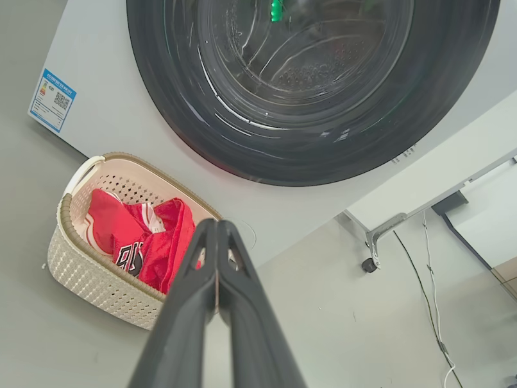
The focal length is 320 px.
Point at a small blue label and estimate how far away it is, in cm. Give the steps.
Position in the image: (54, 97)
Edge pixels: (35, 93), (69, 108)
Apparent size = √((69 - 35)² + (108 - 93)²) = 37 px
Physical size ≈ 7.1 cm
Distance from the camera = focal length × physical size / apparent size = 320 × 7.1 / 37 = 61.4 cm
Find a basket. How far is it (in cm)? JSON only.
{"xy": [114, 172], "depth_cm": 53.0}
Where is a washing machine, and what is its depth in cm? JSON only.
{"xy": [276, 69], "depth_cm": 52.1}
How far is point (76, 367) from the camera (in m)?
0.42
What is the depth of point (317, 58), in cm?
49.9
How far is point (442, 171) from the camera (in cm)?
119.1
